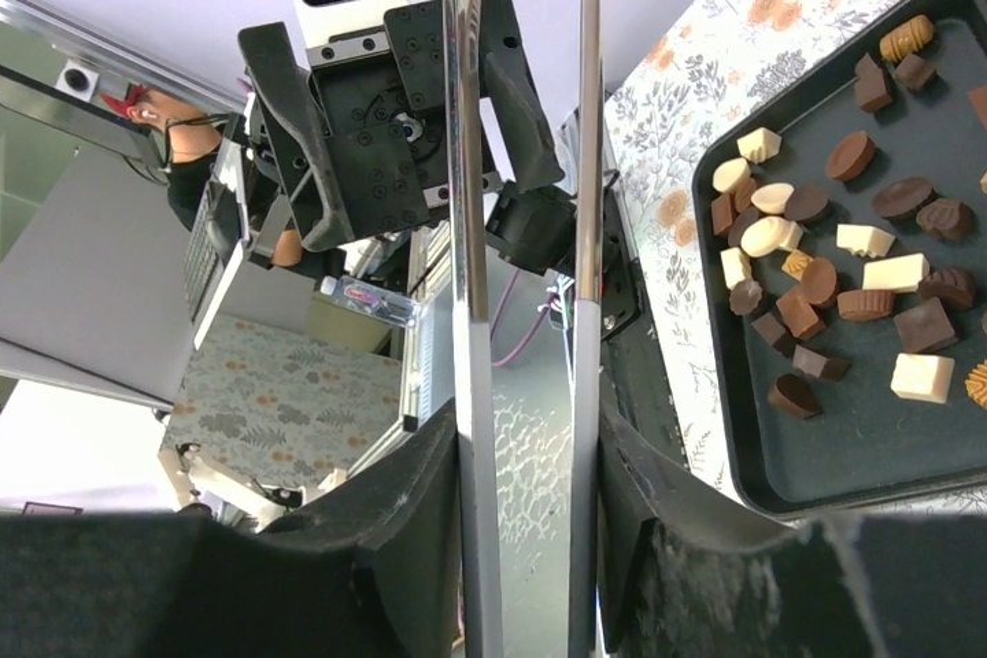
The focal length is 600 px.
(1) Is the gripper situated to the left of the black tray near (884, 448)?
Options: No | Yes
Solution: Yes
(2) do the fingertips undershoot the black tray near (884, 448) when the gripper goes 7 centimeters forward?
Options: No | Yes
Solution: Yes
